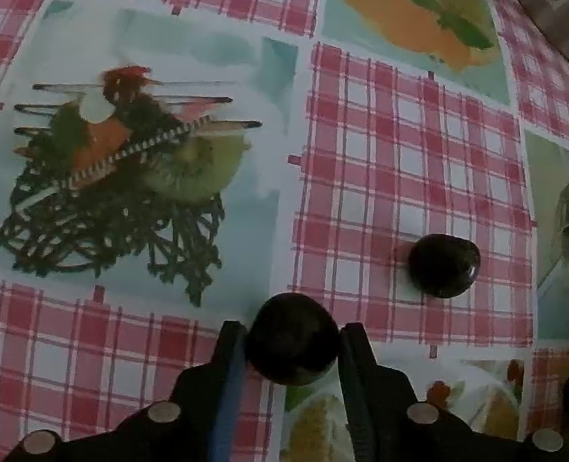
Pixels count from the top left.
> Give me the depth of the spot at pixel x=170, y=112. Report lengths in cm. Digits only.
14.5
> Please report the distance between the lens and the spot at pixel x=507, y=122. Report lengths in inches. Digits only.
7.7
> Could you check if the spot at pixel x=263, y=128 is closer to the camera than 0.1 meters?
no
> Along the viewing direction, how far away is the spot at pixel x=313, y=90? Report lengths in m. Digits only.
0.164
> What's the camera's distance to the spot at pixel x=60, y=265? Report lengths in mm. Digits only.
122
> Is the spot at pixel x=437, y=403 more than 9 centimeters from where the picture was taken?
yes
